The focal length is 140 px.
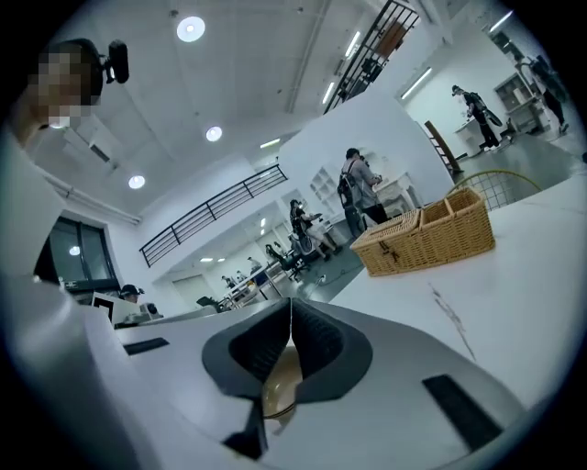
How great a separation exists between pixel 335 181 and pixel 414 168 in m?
1.68

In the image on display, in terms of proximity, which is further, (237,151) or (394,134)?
(237,151)

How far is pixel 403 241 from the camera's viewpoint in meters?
0.24

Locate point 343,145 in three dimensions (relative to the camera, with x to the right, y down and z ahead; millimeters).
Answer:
(1026, -1763, 2479)

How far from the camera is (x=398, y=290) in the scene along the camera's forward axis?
0.765 feet

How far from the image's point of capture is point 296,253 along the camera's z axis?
3574 millimetres

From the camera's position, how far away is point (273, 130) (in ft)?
18.08

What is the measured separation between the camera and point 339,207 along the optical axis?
3.45m

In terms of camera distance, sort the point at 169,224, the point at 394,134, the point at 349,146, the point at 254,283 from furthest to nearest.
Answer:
the point at 169,224 > the point at 254,283 > the point at 349,146 > the point at 394,134

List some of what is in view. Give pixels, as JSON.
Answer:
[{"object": "bowl", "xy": [281, 390]}]

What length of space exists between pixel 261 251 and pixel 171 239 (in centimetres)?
409.8

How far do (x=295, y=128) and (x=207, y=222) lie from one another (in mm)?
5837

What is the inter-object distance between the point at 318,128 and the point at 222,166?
393.6 centimetres

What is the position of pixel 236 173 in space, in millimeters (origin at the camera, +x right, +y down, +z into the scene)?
(-2209, -2226, 4903)

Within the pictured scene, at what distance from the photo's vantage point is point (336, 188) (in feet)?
10.47

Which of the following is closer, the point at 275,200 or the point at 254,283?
the point at 254,283

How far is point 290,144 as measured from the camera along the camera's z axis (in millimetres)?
3825

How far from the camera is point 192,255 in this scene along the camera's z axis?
156.97 inches
